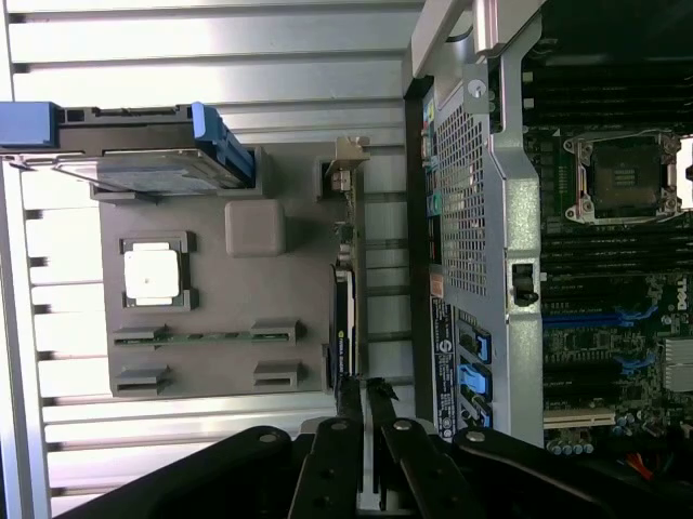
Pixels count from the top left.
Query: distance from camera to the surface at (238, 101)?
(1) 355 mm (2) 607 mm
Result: 1
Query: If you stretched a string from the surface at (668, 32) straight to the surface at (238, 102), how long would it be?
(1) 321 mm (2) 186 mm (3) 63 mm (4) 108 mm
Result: 1
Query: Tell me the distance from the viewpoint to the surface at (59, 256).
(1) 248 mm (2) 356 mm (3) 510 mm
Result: 2
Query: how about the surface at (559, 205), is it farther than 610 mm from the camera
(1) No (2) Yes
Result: 1
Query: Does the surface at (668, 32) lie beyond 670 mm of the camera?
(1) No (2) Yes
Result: 1
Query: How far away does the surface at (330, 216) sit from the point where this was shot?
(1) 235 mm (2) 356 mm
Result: 2
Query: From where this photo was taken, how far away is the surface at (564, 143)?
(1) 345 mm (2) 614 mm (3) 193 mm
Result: 1
